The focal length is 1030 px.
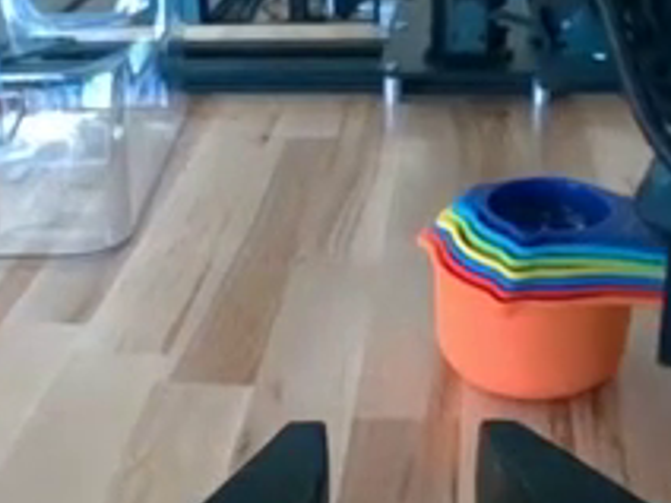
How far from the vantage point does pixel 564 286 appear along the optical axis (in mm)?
390

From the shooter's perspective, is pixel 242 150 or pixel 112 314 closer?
pixel 112 314

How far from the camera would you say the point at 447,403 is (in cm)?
42.4

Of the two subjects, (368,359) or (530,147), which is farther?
(530,147)

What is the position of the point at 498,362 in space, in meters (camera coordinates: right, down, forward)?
(0.066, 0.045, 0.414)

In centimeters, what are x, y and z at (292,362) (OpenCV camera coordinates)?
(-1.9, 5.0, 45.6)

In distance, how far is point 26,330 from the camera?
0.486 m

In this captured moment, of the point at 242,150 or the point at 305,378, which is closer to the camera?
the point at 305,378

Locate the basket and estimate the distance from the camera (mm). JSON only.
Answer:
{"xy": [14, 115], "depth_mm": 523}

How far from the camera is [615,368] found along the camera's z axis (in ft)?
1.420

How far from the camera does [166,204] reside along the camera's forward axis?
610 millimetres

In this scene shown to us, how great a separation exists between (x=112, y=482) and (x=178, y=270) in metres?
0.169

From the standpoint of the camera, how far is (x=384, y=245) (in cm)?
55.3

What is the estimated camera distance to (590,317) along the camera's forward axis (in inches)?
15.83

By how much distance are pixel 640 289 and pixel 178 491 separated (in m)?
0.190

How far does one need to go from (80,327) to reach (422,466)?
0.621 feet

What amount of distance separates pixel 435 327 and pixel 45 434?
179 millimetres

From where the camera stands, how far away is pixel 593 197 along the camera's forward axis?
424 mm
